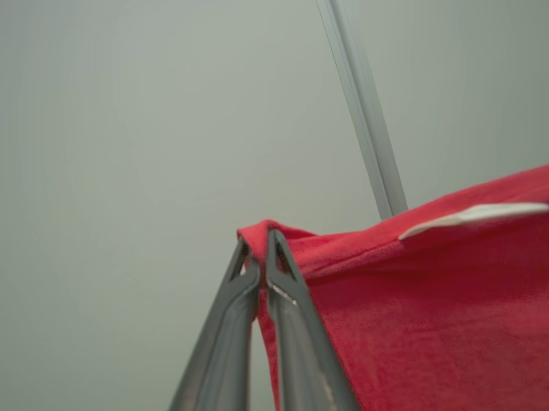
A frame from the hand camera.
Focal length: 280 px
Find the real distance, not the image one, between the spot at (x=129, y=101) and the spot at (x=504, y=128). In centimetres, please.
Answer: Somewhere around 80.0 centimetres.
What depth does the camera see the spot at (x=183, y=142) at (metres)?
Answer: It's about 0.521 metres away.
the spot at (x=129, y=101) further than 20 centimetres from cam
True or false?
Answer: True.
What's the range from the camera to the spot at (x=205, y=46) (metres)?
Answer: About 0.528 metres from the camera.
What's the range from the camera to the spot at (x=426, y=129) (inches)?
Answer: I'd estimate 24.3 inches.
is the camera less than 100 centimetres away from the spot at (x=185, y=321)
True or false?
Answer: True.
